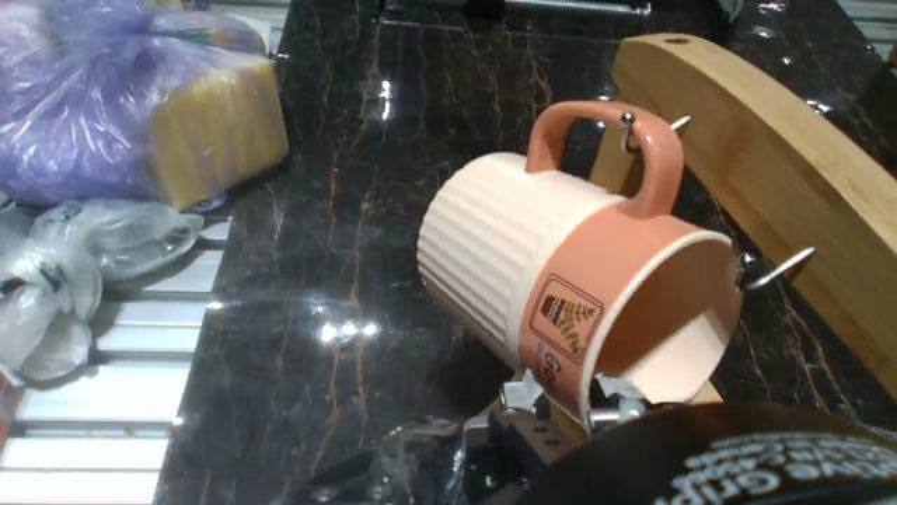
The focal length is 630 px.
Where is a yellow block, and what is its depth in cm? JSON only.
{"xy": [219, 132], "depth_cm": 40.7}
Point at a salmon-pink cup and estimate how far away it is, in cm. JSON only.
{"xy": [586, 282], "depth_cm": 18.7}
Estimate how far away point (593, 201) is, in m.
0.207
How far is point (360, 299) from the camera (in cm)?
40.5
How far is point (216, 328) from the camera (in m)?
0.383
